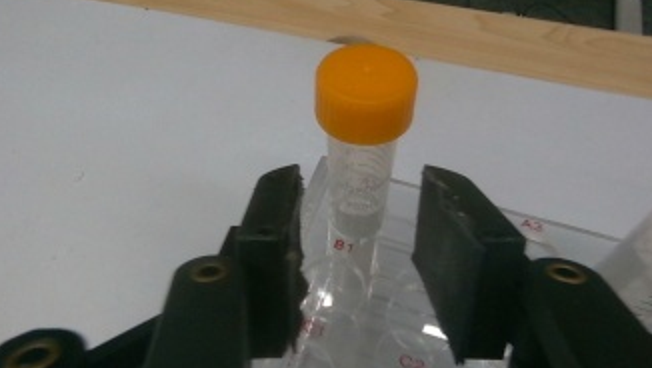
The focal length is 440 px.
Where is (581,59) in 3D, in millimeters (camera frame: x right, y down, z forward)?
(177, -87, 303)

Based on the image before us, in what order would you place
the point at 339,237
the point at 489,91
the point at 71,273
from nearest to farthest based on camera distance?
the point at 339,237, the point at 71,273, the point at 489,91

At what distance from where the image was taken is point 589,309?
0.06 m

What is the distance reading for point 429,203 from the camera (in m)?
0.10

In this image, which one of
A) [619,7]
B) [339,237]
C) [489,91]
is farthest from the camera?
[619,7]

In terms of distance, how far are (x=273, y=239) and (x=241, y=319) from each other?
0.02 metres

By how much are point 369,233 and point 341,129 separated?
3.8cm

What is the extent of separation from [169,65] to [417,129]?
0.534 ft

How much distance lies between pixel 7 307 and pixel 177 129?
116 mm

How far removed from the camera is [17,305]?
0.603 ft

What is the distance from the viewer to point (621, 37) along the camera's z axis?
1.041 feet

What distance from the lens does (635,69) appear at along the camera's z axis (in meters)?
0.30

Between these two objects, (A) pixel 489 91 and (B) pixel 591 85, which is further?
(B) pixel 591 85

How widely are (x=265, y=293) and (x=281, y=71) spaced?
0.22 m

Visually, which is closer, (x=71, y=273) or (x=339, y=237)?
(x=339, y=237)

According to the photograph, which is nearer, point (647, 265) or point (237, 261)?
point (237, 261)

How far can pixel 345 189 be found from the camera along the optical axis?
4.22 inches

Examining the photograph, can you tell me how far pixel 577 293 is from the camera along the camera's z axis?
0.212ft

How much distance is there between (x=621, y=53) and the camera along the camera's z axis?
1.004 ft

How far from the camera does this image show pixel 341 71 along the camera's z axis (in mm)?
87

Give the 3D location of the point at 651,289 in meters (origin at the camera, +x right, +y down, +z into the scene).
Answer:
(0.071, 0.023, 0.096)

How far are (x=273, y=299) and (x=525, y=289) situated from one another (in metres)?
0.04

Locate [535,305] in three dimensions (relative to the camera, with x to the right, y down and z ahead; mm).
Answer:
(31, 18, 66)
